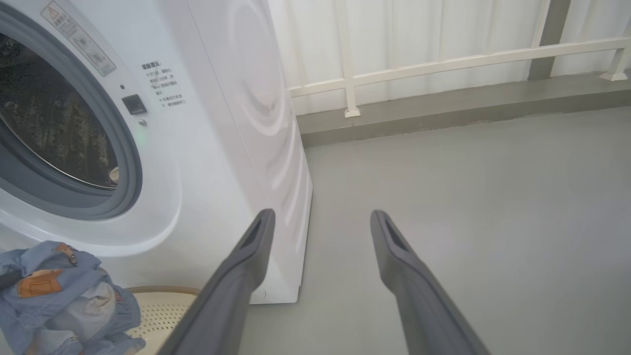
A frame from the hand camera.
From the camera's point of view, which is nearer: the spot at (476,318) or the spot at (139,47)?
spot at (139,47)
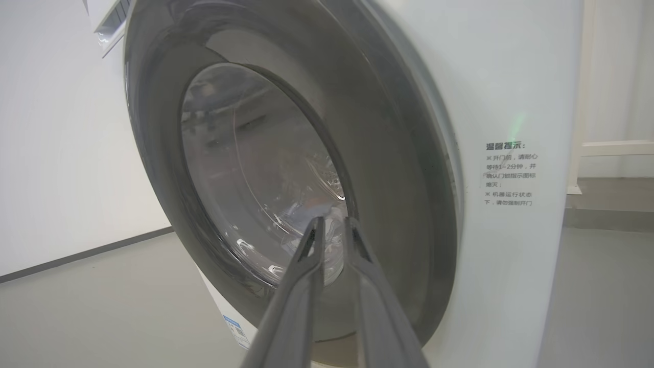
From the camera's point of view, which is nearer: the spot at (459,323) or the spot at (586,211)?
spot at (459,323)
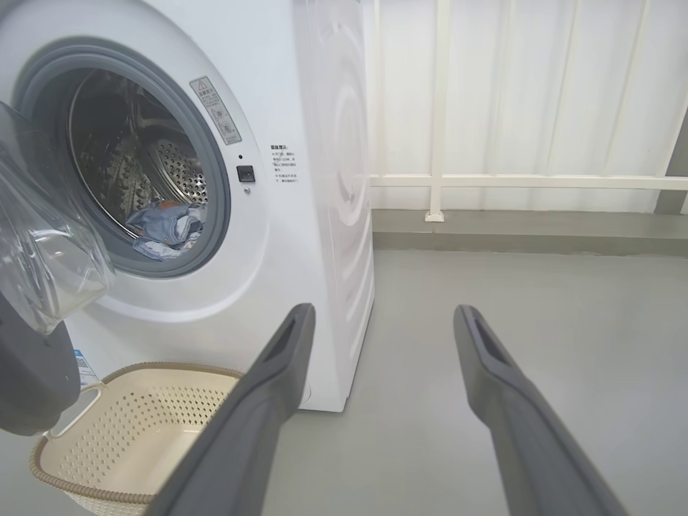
From the camera's point of view, which is nearer: the spot at (185,290) or the spot at (438,19)?
spot at (185,290)
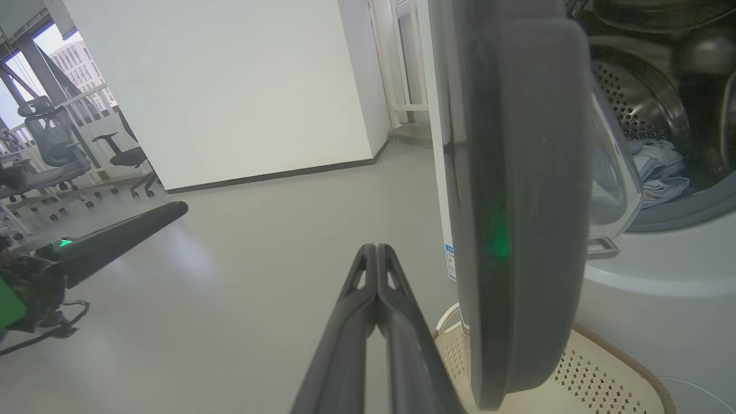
From the camera's point of view, which is nearer: the spot at (283,328) or the spot at (425,232)?
spot at (283,328)
